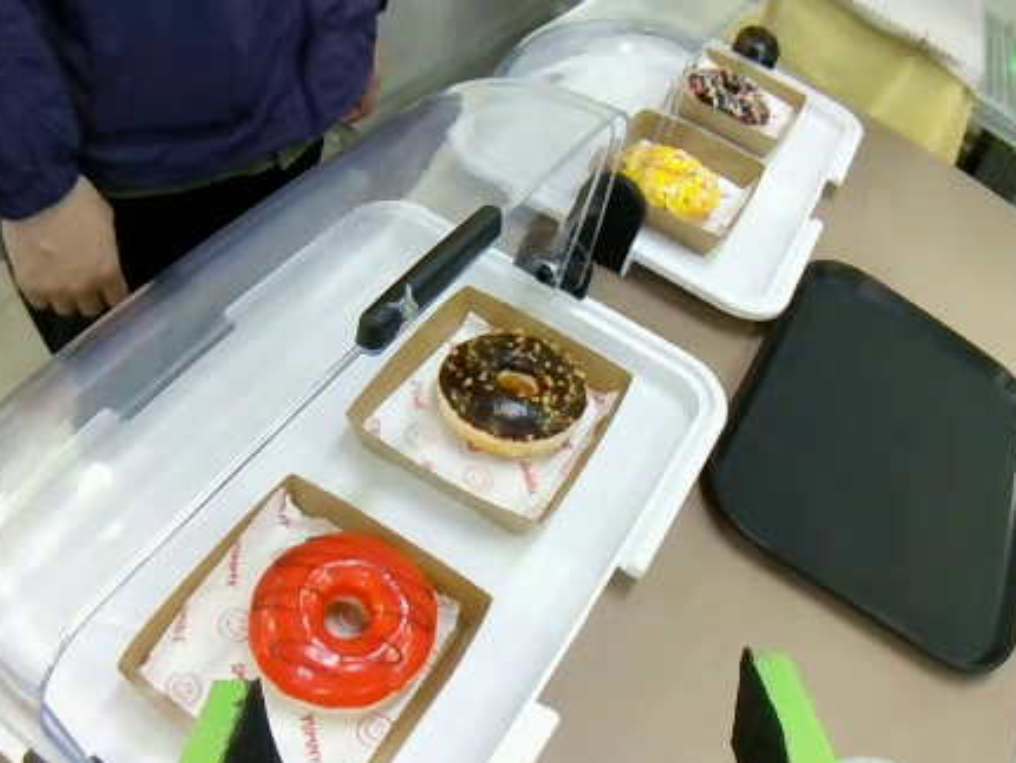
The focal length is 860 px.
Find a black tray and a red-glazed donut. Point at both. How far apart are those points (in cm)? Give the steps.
Black tray: pixel (875, 457), depth ≈ 58.5 cm
Red-glazed donut: pixel (324, 664), depth ≈ 39.4 cm
Gap across the image ≈ 39.2 cm
Depth gap = 58.5 - 39.4 = 19.1 cm
Distance = sqrt(gap across the image^2 + depth gap^2) = sqrt(39.2^2 + 19.1^2) = 43.6 cm
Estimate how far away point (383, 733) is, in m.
0.407
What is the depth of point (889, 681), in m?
0.472
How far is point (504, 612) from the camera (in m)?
0.459
